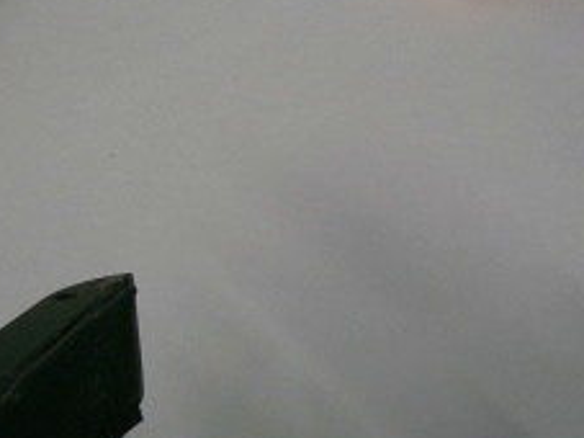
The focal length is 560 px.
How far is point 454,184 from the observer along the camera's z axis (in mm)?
164

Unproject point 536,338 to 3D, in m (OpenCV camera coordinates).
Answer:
(0.060, 0.029, 0.130)

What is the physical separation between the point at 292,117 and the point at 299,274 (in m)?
0.064

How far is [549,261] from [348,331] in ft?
0.187

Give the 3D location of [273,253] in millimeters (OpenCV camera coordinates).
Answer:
(-4, 10, 158)

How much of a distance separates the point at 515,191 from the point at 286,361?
0.272ft

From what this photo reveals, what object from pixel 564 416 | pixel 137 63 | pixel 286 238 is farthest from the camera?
pixel 137 63

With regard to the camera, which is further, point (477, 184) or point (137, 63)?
point (137, 63)

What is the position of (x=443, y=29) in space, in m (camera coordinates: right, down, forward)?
(0.059, -0.072, 0.212)

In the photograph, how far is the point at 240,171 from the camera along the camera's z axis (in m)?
0.180

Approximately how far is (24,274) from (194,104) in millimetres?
79

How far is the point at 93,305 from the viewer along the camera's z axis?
2.73 inches

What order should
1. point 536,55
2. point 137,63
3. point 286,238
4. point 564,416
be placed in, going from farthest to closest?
1. point 137,63
2. point 536,55
3. point 286,238
4. point 564,416

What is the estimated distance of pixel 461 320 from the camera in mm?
136

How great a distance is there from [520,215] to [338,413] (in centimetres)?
7.6

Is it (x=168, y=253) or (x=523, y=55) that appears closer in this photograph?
(x=168, y=253)

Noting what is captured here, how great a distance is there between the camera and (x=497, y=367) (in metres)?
0.127

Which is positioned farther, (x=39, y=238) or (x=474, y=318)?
(x=39, y=238)

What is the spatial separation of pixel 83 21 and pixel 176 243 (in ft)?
0.427

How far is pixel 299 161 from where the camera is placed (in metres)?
0.179

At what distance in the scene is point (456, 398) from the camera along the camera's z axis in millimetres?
124

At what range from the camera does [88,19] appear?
0.811 feet

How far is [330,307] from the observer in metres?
0.144
